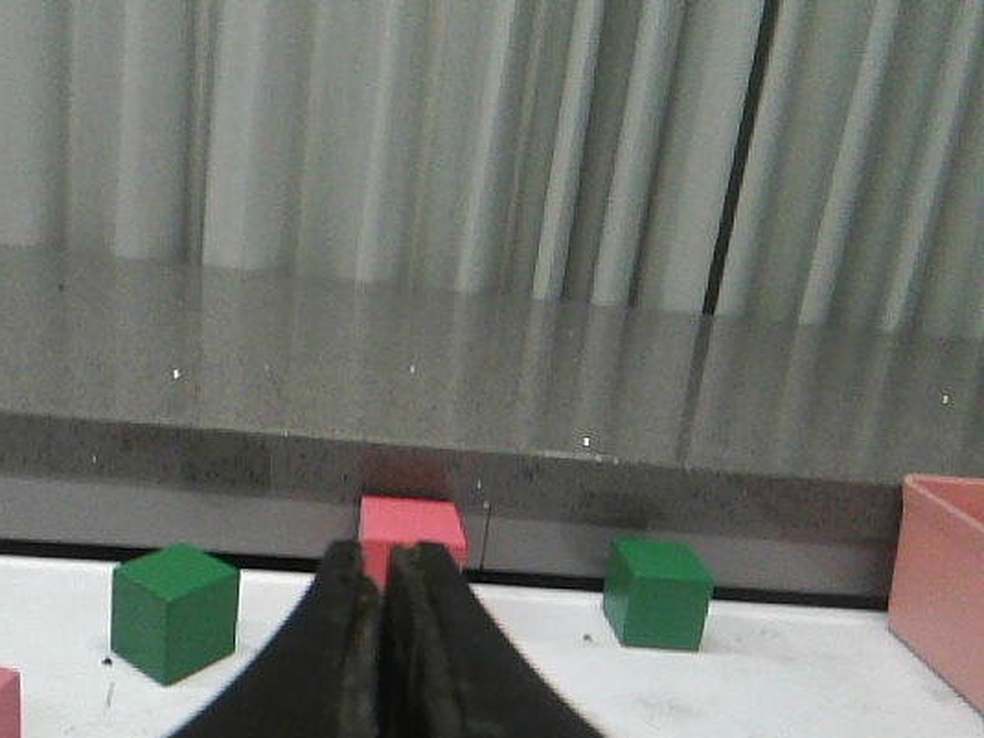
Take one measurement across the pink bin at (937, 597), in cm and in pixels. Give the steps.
True size: about 12.2 cm
Opposite edges: (936, 477), (936, 670)
Size in pixels = 670 - 477 = 193 px
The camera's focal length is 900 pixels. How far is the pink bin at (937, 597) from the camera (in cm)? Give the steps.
Depth = focal length * true size / size in pixels = 900 * 12.2 / 193 = 56.9 cm
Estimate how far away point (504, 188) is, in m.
1.158
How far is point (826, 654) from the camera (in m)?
0.561
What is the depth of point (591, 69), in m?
1.116
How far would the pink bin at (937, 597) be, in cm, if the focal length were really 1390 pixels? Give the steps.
Depth = focal length * true size / size in pixels = 1390 * 12.2 / 193 = 87.9 cm
